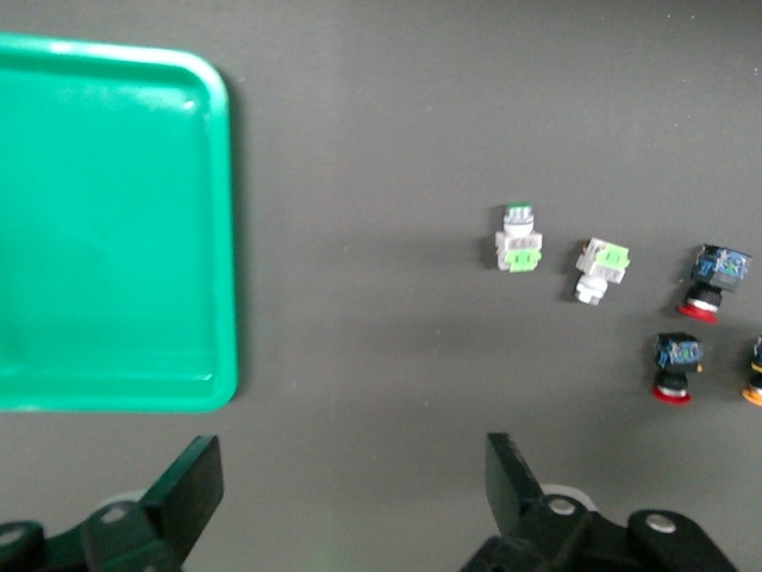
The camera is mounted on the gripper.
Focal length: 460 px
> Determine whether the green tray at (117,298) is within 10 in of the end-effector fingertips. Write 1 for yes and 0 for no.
0
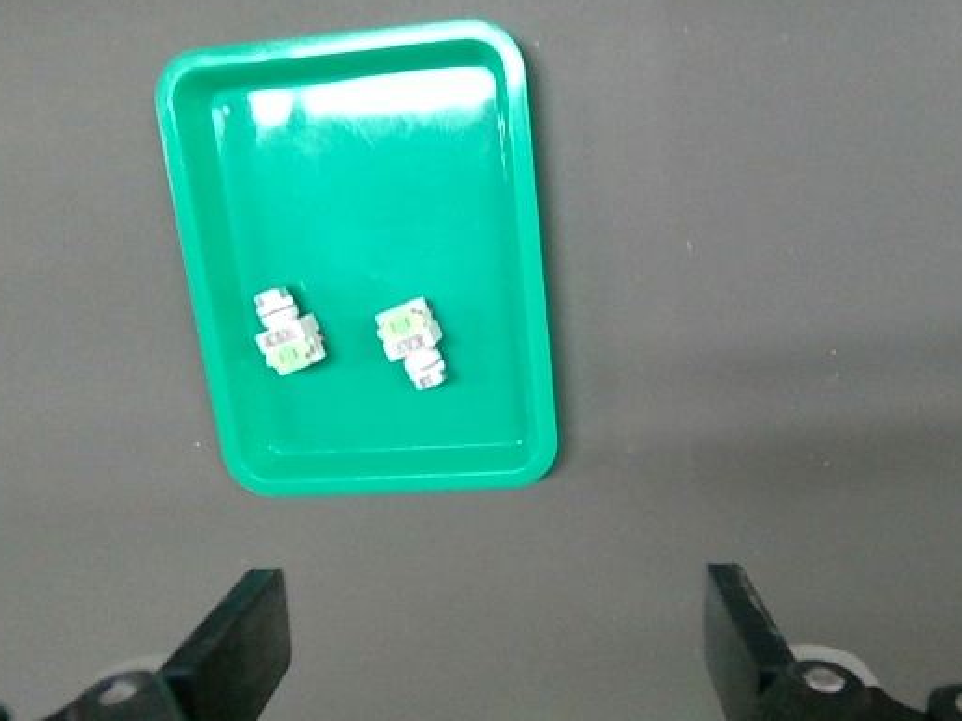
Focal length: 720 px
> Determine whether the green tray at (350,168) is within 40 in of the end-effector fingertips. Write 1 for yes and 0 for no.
1
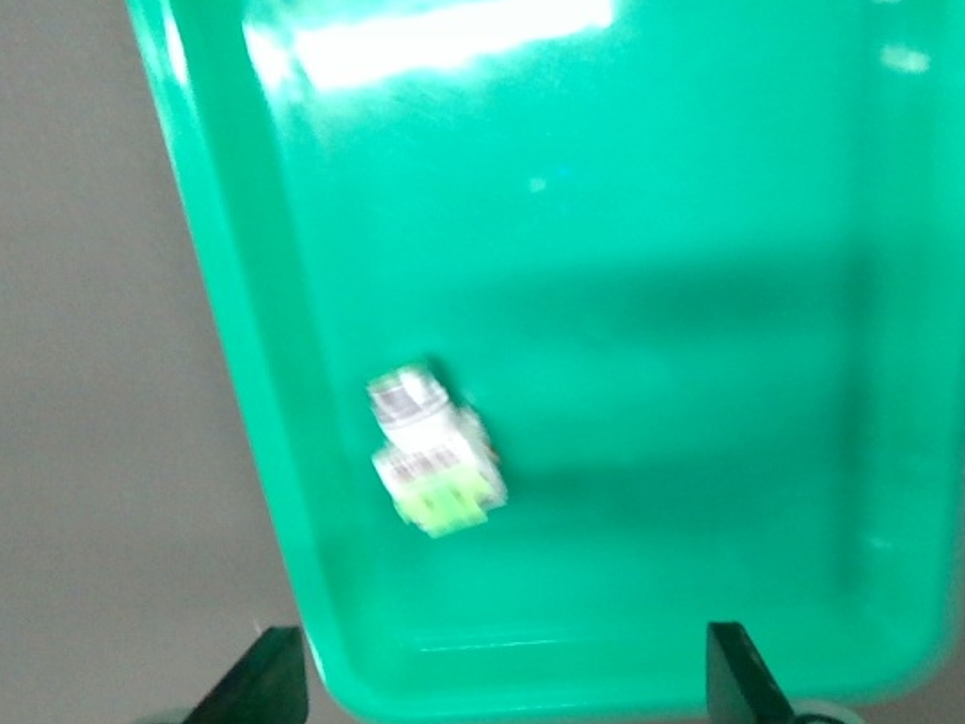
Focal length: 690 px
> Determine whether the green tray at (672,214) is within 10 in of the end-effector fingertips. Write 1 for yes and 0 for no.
1
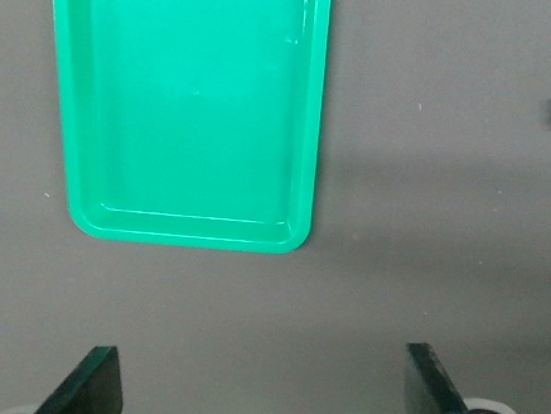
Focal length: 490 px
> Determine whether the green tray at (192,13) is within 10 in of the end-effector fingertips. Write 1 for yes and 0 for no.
0
